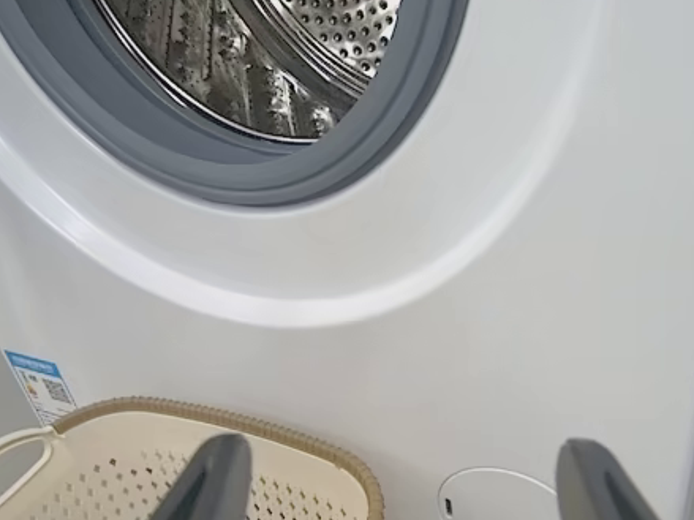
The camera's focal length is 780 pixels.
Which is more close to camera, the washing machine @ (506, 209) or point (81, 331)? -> washing machine @ (506, 209)
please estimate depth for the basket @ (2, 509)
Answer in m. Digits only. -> 0.545
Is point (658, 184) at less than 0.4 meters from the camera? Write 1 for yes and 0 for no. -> 1
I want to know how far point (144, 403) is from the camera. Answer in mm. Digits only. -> 597
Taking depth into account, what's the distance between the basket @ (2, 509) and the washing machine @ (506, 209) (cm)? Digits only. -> 40.9
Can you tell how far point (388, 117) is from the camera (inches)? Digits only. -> 16.2
